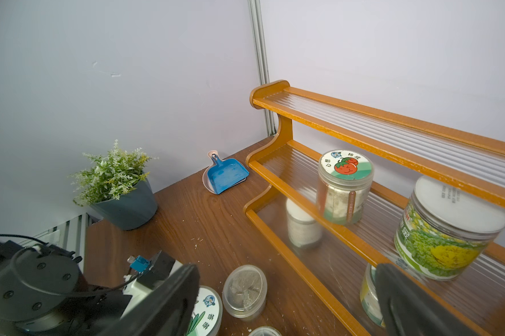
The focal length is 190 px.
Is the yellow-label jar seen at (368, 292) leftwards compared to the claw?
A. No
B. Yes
A.
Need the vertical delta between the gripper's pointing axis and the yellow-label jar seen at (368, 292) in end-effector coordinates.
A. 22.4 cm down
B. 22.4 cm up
A.
